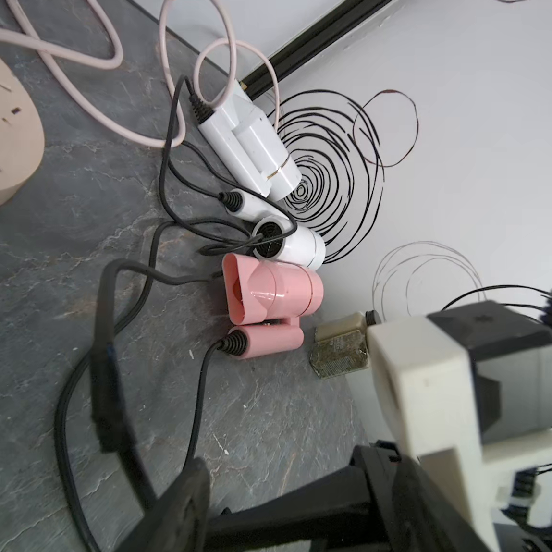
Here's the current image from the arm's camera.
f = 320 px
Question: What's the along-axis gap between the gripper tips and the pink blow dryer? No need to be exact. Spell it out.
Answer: Twenty-five centimetres

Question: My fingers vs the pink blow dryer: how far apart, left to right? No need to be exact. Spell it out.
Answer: Left: three centimetres

